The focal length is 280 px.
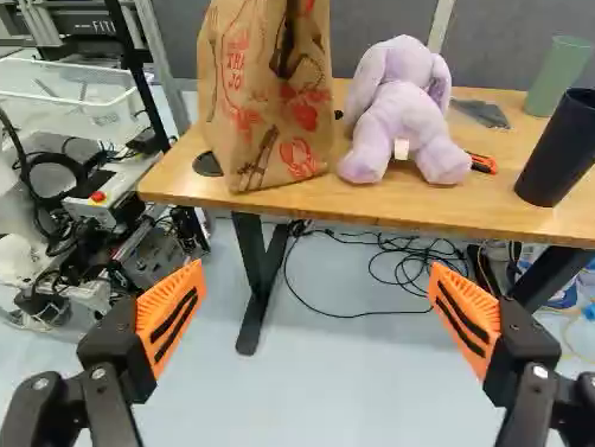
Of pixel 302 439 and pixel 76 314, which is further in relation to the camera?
pixel 76 314

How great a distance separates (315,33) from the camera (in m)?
0.335

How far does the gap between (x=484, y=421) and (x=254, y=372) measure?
67.5 cm

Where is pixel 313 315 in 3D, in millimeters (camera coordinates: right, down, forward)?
(58, 326, 1026)

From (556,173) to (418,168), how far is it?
0.201 metres

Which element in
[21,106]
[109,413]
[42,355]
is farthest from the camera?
[42,355]

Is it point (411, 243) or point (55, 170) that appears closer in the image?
point (55, 170)

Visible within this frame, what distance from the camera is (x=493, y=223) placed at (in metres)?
0.415

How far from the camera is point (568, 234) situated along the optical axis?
39.7cm

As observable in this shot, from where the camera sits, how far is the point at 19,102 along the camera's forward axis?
731mm

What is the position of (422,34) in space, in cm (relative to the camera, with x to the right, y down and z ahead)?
(35.5, -53.7, 76.2)

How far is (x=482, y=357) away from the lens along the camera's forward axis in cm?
12.3

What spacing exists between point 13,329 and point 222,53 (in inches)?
48.29

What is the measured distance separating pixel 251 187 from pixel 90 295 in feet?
1.693

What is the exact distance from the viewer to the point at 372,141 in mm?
452

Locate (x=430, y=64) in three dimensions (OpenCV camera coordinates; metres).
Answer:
(0.246, -0.294, 0.497)

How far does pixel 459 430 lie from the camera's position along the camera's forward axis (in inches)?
30.44

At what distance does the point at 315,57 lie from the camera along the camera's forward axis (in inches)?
14.04

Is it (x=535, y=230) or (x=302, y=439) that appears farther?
(x=302, y=439)

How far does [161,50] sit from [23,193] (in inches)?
22.42

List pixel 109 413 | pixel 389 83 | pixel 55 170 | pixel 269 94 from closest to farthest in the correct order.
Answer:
pixel 109 413
pixel 269 94
pixel 389 83
pixel 55 170

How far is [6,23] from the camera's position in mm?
2883

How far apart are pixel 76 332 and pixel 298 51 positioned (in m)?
1.077
